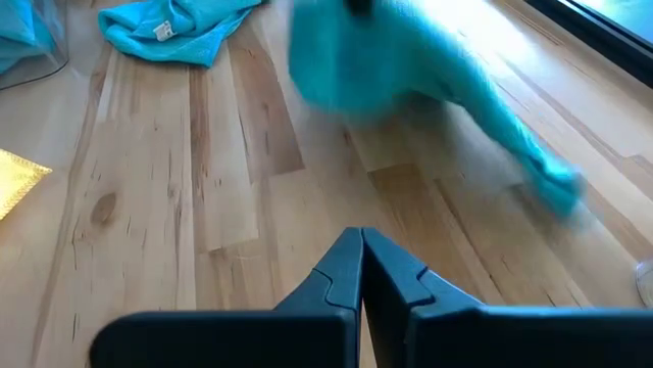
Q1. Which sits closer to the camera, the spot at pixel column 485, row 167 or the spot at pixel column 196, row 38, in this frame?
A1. spot at pixel column 485, row 167

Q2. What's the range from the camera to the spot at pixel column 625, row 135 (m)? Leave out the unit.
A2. 0.263

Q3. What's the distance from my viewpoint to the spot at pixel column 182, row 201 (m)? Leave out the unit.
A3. 0.246

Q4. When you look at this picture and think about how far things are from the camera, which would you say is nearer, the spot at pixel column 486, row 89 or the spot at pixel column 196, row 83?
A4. spot at pixel column 486, row 89

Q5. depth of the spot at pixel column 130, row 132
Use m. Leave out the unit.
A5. 0.295

